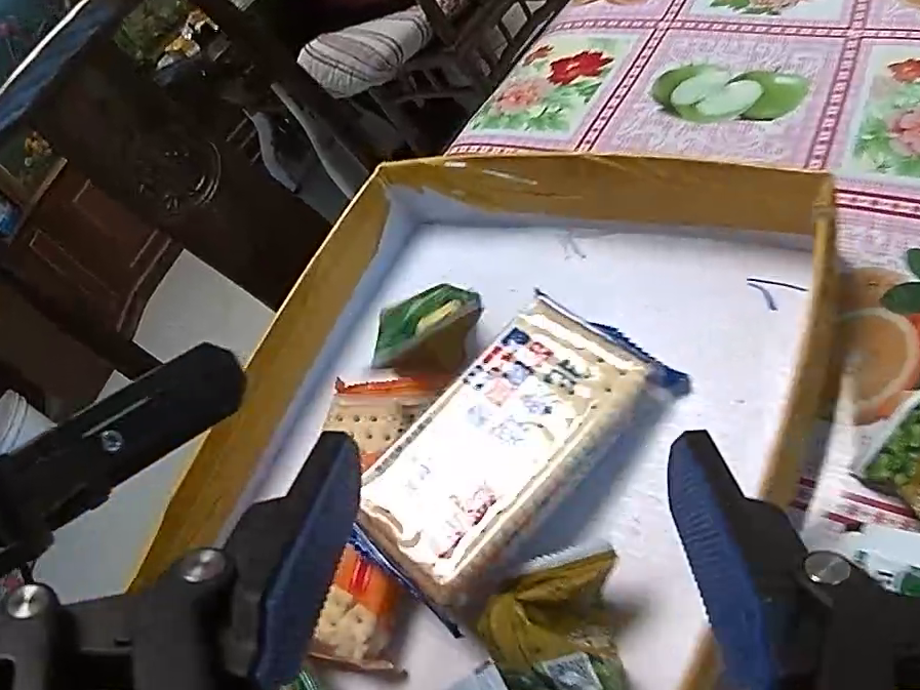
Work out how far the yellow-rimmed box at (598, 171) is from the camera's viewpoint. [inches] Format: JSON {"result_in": 9.7}
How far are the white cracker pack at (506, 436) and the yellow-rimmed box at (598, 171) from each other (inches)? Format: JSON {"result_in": 4.4}
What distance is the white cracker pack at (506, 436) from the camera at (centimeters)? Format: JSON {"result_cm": 19.9}
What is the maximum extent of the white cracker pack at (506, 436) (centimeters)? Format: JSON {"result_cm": 10.3}
